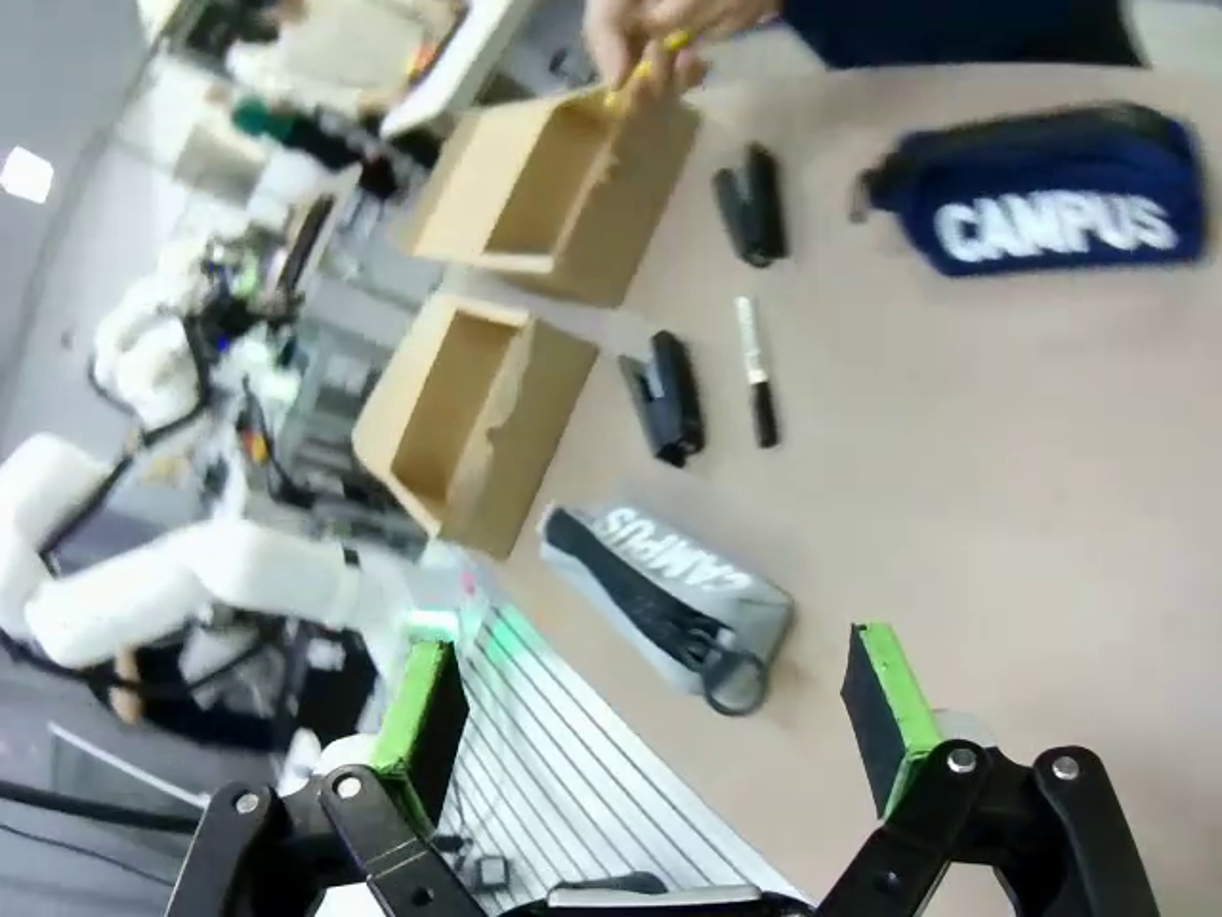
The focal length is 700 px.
How much jaw opening does the black stapler @ [659, 386] require? Give it in centimetres. Round it. Tell me briefly. A grasp on the black stapler @ [659, 386] requires a jaw opening of about 5 cm.
How far do you reckon the black stapler @ [659, 386] is from the marker @ [745, 306]? Give it in centimetres. Round it. Tell me briefly. The black stapler @ [659, 386] and the marker @ [745, 306] sit about 10 cm from each other.
